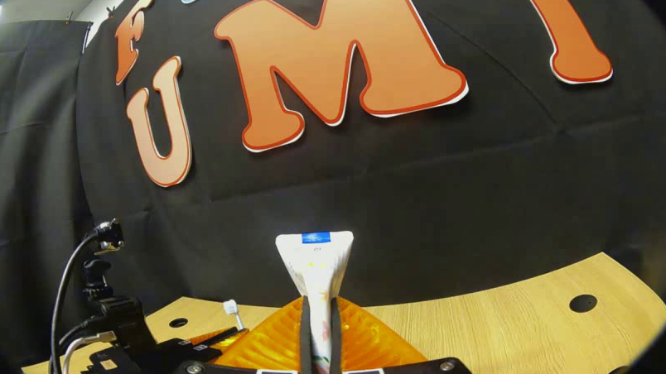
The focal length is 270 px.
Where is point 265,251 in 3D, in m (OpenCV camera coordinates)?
(-0.119, 0.133, 0.448)

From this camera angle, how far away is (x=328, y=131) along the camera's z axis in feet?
1.127

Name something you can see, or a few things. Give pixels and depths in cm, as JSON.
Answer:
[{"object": "white toothpaste tube", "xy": [315, 268], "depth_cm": 13.8}, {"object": "wooden desk", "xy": [488, 350], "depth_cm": 22.4}]

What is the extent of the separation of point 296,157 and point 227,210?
186mm

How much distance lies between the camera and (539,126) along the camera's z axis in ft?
0.803

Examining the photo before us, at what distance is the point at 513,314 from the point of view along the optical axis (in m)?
0.270

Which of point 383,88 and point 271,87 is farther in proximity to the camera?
point 271,87

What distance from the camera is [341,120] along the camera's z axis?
1.091 feet

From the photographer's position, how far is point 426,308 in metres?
0.371

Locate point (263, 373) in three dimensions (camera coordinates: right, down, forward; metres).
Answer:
(-0.021, 0.067, 0.061)

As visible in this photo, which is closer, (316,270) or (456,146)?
(316,270)

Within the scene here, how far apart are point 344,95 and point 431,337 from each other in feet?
1.285

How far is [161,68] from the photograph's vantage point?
42.0 cm

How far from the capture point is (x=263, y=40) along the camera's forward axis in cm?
32.9

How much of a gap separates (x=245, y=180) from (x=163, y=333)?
1.430 feet

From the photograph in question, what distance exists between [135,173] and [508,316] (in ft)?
2.808

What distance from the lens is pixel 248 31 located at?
0.331 meters
